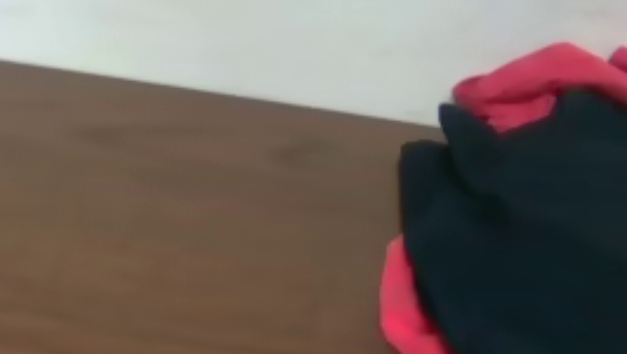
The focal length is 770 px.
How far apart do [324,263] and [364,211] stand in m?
0.068

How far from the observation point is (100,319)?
1.175 ft

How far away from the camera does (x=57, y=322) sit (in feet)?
1.150

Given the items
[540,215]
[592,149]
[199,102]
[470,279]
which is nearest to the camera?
[470,279]

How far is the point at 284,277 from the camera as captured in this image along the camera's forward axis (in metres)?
0.415

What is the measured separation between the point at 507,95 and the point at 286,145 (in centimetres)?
16.8

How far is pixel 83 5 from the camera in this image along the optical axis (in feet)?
1.911

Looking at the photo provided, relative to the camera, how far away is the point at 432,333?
15.17 inches

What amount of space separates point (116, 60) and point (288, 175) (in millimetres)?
189

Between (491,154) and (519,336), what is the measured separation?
0.582 ft

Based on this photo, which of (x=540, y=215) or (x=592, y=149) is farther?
(x=592, y=149)

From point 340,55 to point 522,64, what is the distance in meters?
0.134

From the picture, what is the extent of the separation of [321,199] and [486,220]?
10.4cm

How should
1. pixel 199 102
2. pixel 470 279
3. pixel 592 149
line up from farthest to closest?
1. pixel 199 102
2. pixel 592 149
3. pixel 470 279

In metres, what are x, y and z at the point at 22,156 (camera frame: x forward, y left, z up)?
(0.476, 0.188, 0.013)

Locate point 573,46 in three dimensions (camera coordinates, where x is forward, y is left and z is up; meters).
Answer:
(0.586, -0.188, 0.095)

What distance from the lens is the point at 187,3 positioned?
1.907 feet

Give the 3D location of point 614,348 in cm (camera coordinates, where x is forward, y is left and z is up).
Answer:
(36.8, -13.7, -7.9)

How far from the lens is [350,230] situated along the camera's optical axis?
47.2cm

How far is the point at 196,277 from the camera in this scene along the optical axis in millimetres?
400

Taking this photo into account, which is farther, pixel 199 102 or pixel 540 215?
pixel 199 102

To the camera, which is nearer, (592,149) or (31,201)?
(31,201)

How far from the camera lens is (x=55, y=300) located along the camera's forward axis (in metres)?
0.364
